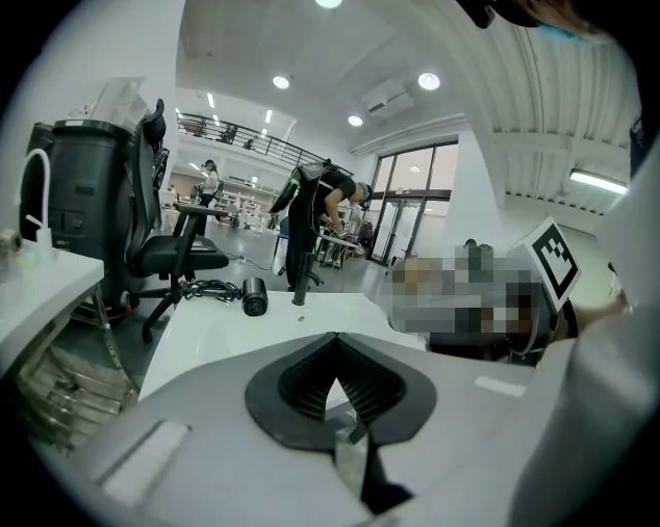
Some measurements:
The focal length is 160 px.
please estimate depth for the hair dryer at pixel (254, 299)
Tell me briefly. The camera sees the hair dryer at pixel (254, 299) at a depth of 0.37 metres.
Tell me the distance from the viewpoint to point (438, 147). Tell me briefly. Relative to the camera, point (438, 147) sits at a depth of 3.53 metres.
Estimate depth: point (272, 154). Tell me briefly. The distance from the camera to point (272, 154) is 4.78 metres.
